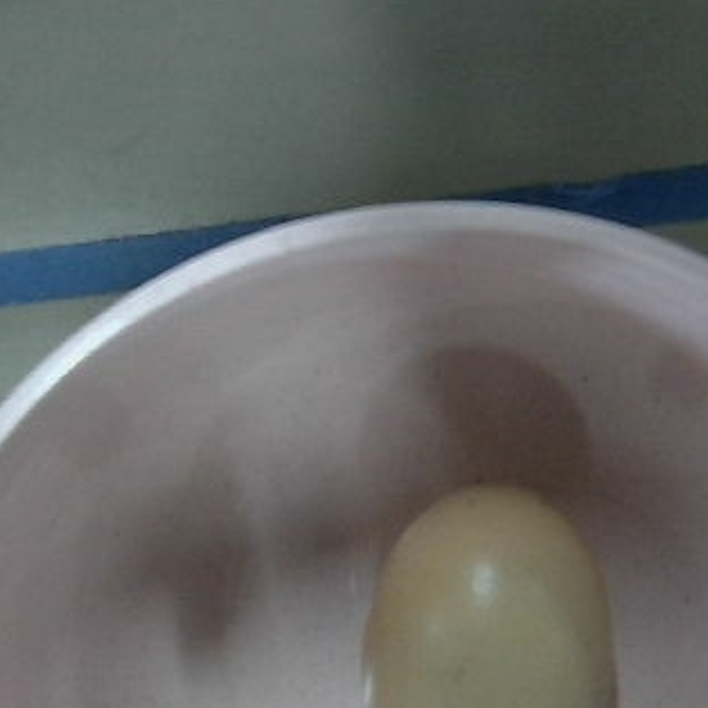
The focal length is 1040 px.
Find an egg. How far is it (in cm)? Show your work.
Position in the image: (492, 657)
Edge pixels: (367, 670), (611, 642)
Size in pixels = sqrt((611 - 367)**2 + (670 - 642)**2) = 246 px
True size ~ 4.1 cm
Depth = focal length * true size / size in pixels = 1040 * 4.1 / 246 = 17.3 cm
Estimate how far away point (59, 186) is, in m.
0.191
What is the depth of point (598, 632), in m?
0.174
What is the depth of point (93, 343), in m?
0.123
